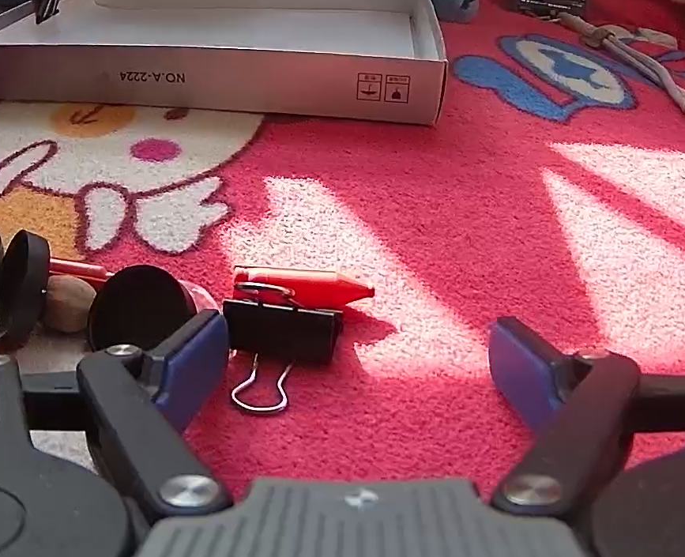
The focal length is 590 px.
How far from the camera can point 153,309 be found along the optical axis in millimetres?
153

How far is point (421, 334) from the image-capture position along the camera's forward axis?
0.18 metres

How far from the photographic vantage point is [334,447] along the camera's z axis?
0.15m

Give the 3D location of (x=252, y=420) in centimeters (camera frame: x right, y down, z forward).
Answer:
(-2.4, 3.8, 15.2)

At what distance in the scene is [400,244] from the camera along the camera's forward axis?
21.5cm

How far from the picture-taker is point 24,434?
0.07 meters

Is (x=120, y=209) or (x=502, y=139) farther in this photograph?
(x=502, y=139)

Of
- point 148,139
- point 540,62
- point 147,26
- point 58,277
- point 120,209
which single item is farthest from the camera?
point 147,26

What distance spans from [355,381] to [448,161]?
0.14 m

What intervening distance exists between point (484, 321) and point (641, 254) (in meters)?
0.08

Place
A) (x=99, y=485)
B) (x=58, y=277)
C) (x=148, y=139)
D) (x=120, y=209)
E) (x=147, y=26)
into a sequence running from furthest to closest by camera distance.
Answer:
(x=147, y=26), (x=148, y=139), (x=120, y=209), (x=58, y=277), (x=99, y=485)

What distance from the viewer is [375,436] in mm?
148

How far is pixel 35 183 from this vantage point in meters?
0.23

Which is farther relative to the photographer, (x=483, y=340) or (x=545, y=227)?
(x=545, y=227)

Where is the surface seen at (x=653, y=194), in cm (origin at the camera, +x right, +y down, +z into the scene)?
(14.2, -3.4, 24.2)

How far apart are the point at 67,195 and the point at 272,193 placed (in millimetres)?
86

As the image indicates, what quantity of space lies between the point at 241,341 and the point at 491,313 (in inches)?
3.13

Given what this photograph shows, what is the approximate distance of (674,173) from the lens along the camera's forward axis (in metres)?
0.26

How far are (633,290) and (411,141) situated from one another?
131 mm

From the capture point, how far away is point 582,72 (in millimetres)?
363

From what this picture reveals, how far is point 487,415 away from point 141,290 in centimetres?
9.9

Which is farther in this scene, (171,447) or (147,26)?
(147,26)

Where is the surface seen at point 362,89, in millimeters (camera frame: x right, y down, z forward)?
(9, -92, 279)
